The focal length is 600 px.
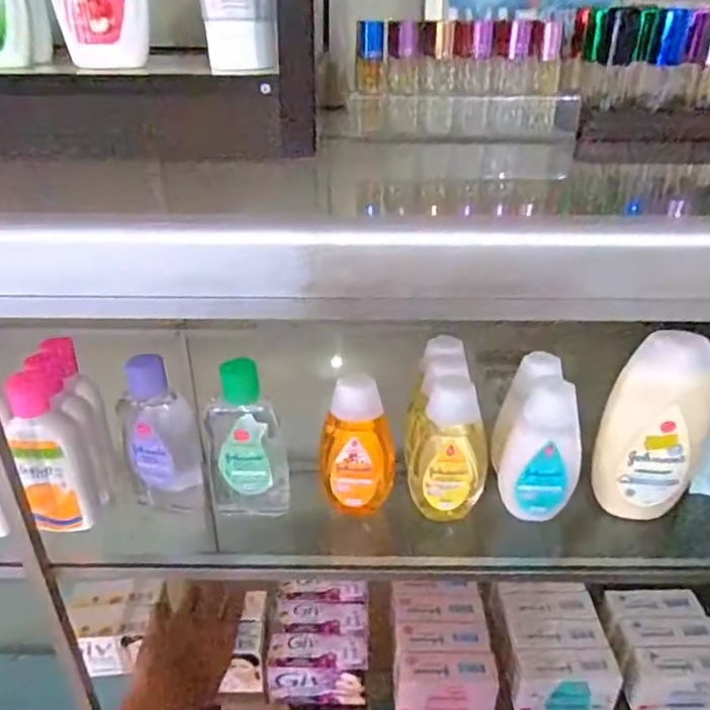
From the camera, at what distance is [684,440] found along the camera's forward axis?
0.431 metres

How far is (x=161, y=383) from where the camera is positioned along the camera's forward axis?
445 mm

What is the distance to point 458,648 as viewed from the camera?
562 millimetres

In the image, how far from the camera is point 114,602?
61.2 centimetres

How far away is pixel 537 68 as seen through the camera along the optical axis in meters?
0.479

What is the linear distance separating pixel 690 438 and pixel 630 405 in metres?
0.048

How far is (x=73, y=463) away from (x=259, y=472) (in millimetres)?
135

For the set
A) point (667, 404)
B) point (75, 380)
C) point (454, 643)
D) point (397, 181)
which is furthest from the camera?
point (454, 643)

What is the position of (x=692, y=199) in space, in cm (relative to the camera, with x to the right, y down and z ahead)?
(29.6, -13.6, 52.9)

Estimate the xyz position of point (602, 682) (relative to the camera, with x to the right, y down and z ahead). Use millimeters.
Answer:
(227, 300, 553)

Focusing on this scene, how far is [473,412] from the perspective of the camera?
1.426ft

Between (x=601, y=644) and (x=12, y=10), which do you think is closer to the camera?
(x=12, y=10)

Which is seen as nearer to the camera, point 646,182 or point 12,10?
point 12,10

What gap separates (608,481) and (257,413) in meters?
0.273

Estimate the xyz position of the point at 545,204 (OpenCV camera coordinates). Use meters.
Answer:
(0.167, -0.131, 0.527)

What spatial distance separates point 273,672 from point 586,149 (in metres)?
0.545

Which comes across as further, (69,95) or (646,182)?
(646,182)

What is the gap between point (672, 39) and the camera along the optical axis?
1.560 feet

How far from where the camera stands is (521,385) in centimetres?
45.8

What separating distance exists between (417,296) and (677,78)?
36.1 cm

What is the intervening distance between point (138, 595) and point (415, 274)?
0.498 metres

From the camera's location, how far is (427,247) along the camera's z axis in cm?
28.2

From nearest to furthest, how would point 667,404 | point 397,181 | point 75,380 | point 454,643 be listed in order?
point 667,404 → point 75,380 → point 397,181 → point 454,643
